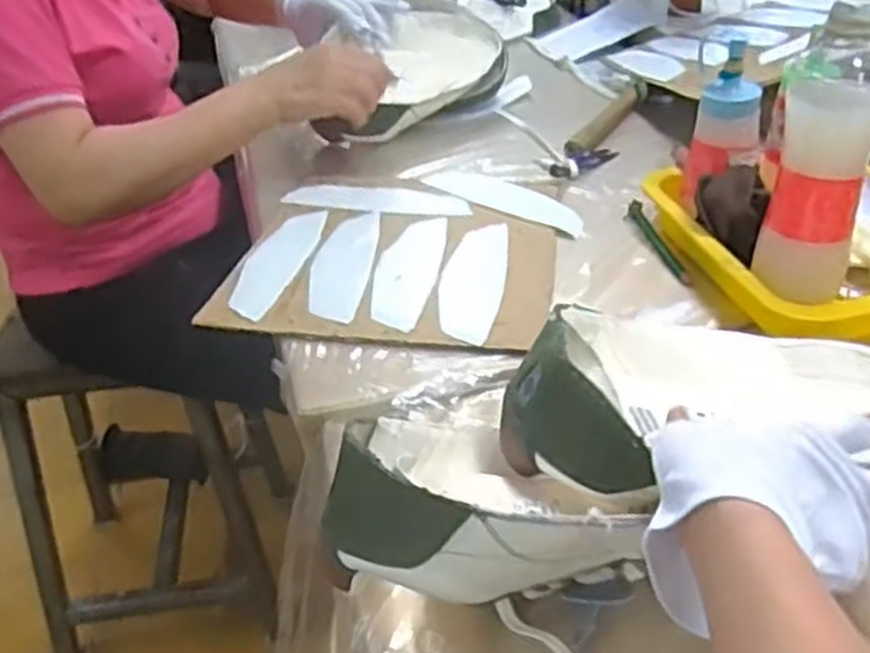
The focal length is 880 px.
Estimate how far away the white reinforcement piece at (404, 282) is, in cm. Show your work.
Edge pixels: (434, 218), (393, 328)
Real size ≈ 9.8 cm
Apparent size = √((434 - 393)² + (328 - 218)²) = 117 px
Distance = focal length × real size / apparent size = 880 × 9.8 / 117 = 73.7 cm
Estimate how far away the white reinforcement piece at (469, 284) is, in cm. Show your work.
Edge pixels: (495, 223), (465, 344)
Real size ≈ 10.1 cm
Apparent size = √((495 - 465)² + (344 - 223)²) = 125 px
Distance = focal length × real size / apparent size = 880 × 10.1 / 125 = 71.1 cm
